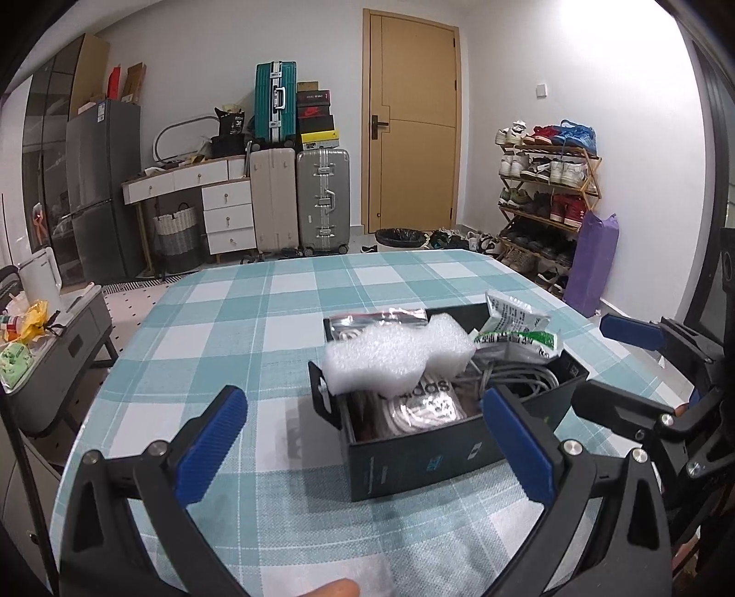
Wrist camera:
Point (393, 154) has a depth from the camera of two hundred fourteen centimetres.
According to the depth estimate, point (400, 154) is two hundred fifteen centimetres from the camera.
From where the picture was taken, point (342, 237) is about one hundred eighty-nine centimetres away.
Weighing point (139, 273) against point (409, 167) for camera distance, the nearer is point (139, 273).
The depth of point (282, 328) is thirty-four centimetres.
